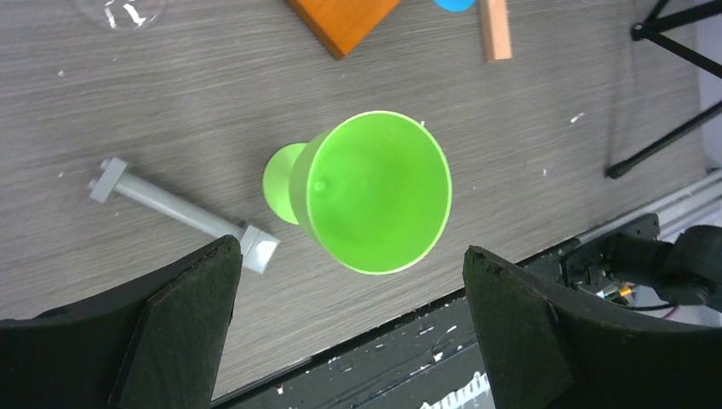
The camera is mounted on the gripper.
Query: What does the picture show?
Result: A gripper's two black fingers reach over a grey wood-grain surface holding a green cup-like object lying on its side, a grey bar with wider ends, and some wooden blocks.
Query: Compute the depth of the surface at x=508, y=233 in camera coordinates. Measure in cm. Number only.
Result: 44
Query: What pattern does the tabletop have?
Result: Grey wood grain
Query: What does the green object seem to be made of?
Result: Smooth plastic
